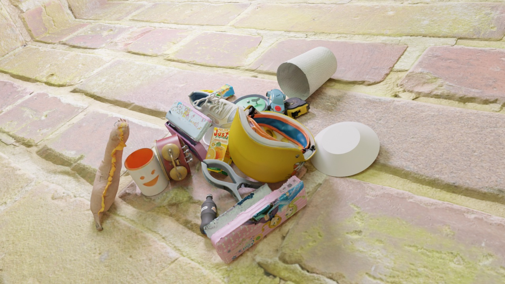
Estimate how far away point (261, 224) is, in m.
0.747
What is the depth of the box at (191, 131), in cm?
104.2
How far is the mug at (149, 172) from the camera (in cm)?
96.7
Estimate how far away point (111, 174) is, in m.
0.895
